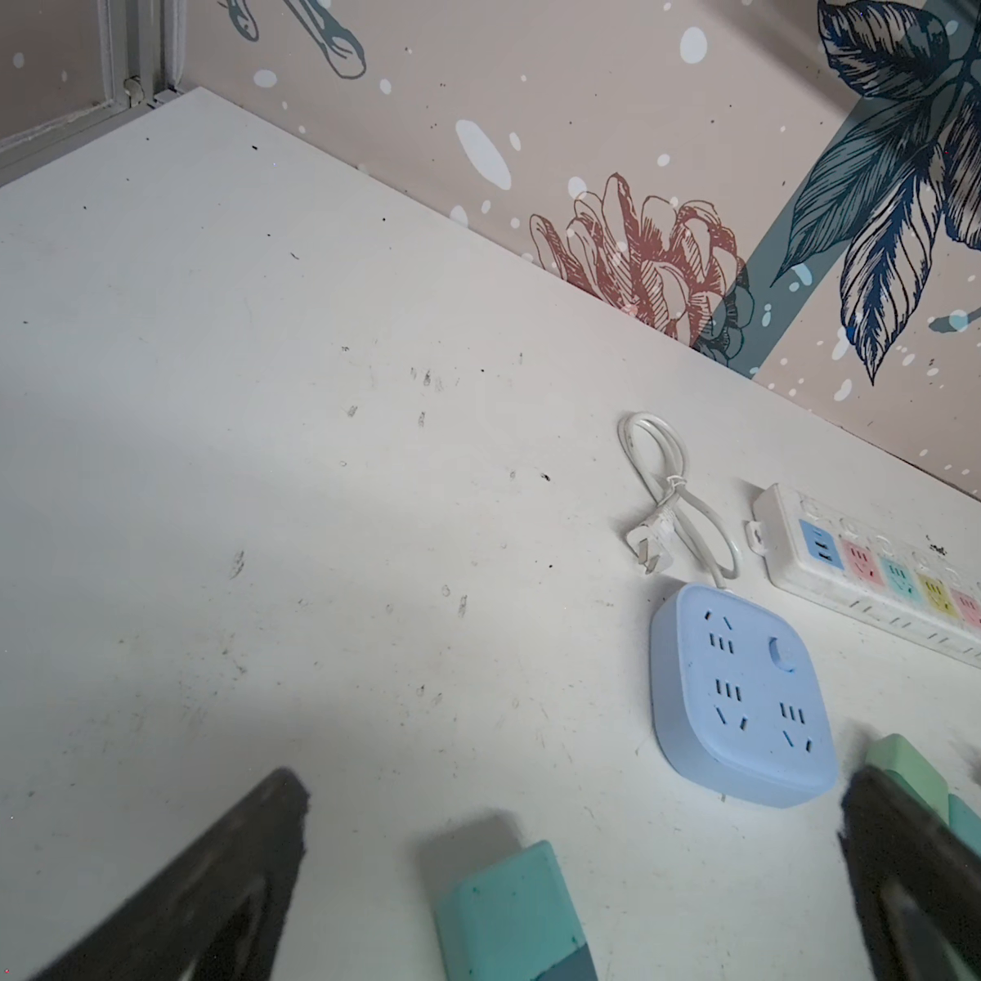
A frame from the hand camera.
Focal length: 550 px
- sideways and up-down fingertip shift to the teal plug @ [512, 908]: 0.7 in to the left; 4.4 in down
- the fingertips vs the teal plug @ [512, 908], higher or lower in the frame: higher
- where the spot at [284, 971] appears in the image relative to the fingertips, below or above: below
